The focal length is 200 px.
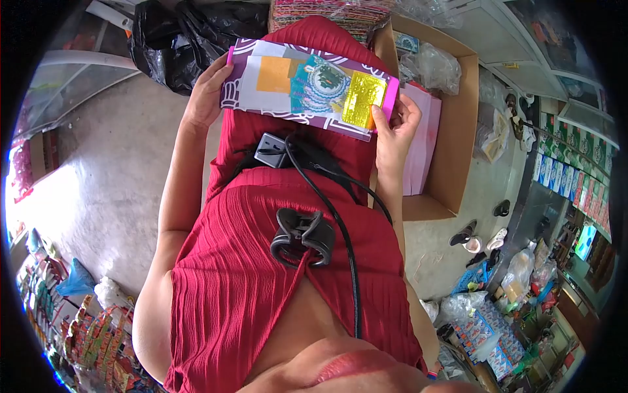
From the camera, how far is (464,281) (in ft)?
4.593

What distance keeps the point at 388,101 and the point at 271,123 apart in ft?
0.701

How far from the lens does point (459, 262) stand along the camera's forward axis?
127.0 cm

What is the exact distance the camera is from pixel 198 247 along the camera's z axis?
0.175 m

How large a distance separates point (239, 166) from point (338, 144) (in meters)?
0.181

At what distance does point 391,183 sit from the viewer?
323mm

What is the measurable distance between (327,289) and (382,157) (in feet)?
0.782

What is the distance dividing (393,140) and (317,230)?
0.732 feet

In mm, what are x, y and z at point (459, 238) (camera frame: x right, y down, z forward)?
(983, 247, 1112)

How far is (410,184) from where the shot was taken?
851 millimetres

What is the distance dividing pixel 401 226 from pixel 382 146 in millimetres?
156

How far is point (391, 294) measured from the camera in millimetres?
183

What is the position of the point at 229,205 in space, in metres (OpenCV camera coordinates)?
(-0.082, 0.003, 0.178)

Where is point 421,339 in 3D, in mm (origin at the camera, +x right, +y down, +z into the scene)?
(116, 151, 162)

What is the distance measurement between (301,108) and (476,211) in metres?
1.329

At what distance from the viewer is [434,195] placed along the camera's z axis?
80.4 cm

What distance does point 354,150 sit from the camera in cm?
35.3

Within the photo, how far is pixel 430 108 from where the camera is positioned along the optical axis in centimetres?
72.5
